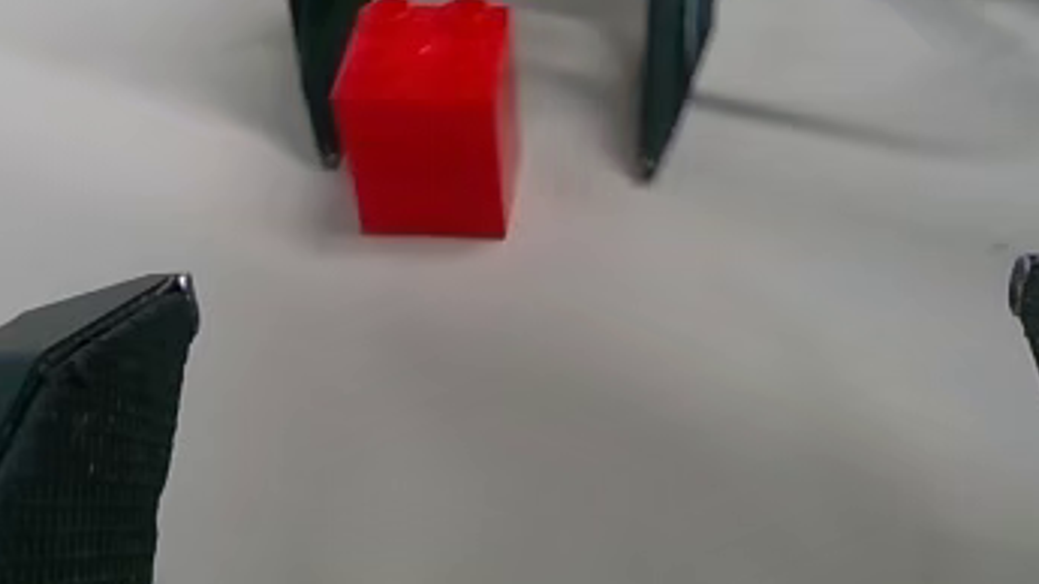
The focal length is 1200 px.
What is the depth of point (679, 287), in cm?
23.0
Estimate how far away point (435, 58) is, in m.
0.228
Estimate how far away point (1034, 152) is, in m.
0.257
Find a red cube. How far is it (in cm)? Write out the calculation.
Position in the image: (426, 85)
Endpoints: (424, 7), (424, 233)
Apparent size = 233 − 7 = 226 px
Actual size ≈ 4.5 cm
Depth = focal length × actual size / apparent size = 1200 × 4.5 / 226 = 23.9 cm
